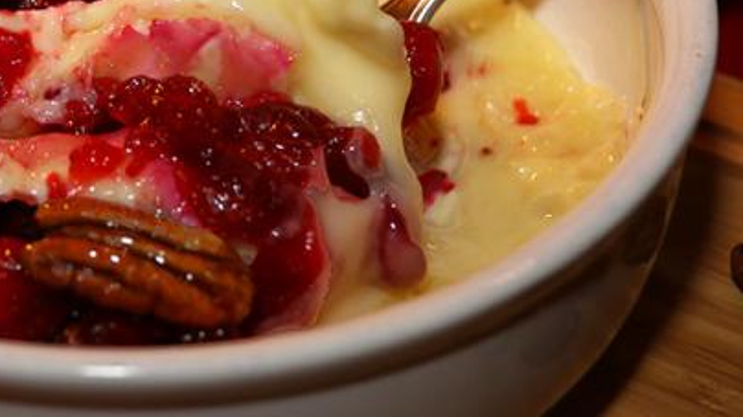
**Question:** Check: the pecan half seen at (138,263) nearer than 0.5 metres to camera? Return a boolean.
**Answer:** true

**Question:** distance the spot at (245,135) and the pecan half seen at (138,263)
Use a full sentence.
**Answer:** The Euclidean distance from the spot at (245,135) to the pecan half seen at (138,263) measures 0.032 metres.

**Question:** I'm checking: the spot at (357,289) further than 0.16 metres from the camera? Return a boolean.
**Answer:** true

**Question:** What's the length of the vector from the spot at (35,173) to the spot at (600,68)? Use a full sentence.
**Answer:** Measured in 3D, the distance from the spot at (35,173) to the spot at (600,68) is 0.110 metres.

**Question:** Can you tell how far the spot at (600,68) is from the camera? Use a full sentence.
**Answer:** The camera sees the spot at (600,68) at a depth of 0.396 metres.

